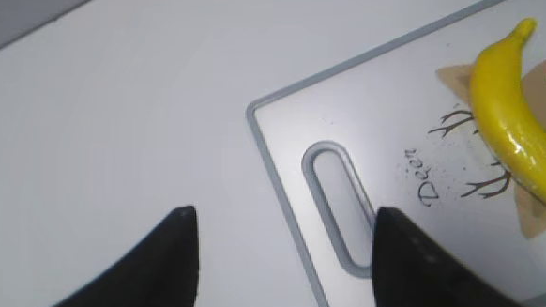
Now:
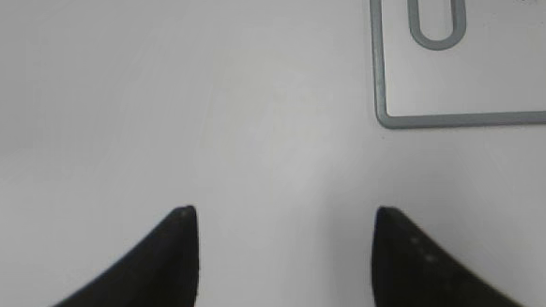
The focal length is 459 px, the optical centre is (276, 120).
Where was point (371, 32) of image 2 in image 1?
[306, 272]
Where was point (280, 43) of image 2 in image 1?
[227, 306]
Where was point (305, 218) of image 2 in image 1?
out of view
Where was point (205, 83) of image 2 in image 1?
out of view
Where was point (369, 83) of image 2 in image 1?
out of view
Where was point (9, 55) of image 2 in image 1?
out of view
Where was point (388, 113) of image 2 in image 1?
out of view
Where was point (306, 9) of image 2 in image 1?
[240, 265]
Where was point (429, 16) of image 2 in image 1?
[352, 242]
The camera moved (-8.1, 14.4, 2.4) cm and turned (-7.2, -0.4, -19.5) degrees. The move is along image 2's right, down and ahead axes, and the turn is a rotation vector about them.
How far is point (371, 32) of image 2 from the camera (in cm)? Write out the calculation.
Match in image 1: (306, 272)
Lens distortion: small
Without the rotation = (306, 272) rotated by (7.2, 0.4, 19.5) degrees = (267, 213)
Disparity in y = 213 - 32 = 181 px
Pixels from centre = 213 - 120 = 93 px
Depth = (focal length * move down - pixels from centre * move ahead) / disparity = (459 * 14.4 - 93 * 2.4) / 181 = (6609.6 - 223.2) / 181 = 6386.4 / 181 = 35.3 cm
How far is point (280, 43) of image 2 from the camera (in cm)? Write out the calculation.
Match in image 1: (227, 306)
Lens distortion: small
Without the rotation = (227, 306) rotated by (7.2, 0.4, 19.5) degrees = (185, 218)
Disparity in y = 218 - 43 = 175 px
Pixels from centre = 218 - 120 = 98 px
Depth = (focal length * move down - pixels from centre * move ahead) / disparity = (459 * 14.4 - 98 * 2.4) / 175 = (6609.6 - 235.2) / 175 = 6374.4 / 175 = 36.4 cm
